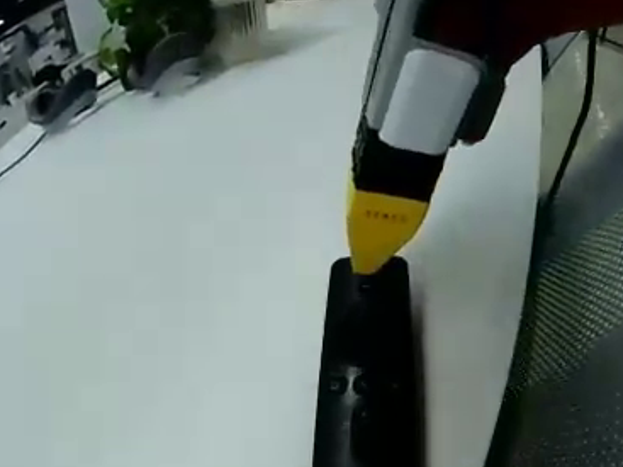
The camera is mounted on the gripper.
### depth from camera for the spot at x=258, y=454
Report lengths in cm.
12.2 cm

### If I'm looking through this camera, how far away is the spot at x=421, y=292, in cm?
16.8 cm

### Estimate the real-world distance between the spot at x=275, y=459 and the spot at x=112, y=221. Report lengths in cm.
22.2 cm

### Checking: how far is the spot at x=503, y=389 from my camera right now, in cm?
12.5 cm

### How far off is the spot at x=498, y=389 from the spot at x=258, y=454, in cm?
10.4 cm

### depth check: the spot at x=309, y=28 beyond the spot at x=275, y=459? Reply YES or NO.
YES

### From this vantage point, how far off is the spot at x=112, y=221, in cm?
25.6 cm

### Where along the depth axis is the spot at x=498, y=389, counting from the camera, in cm?
12.5 cm

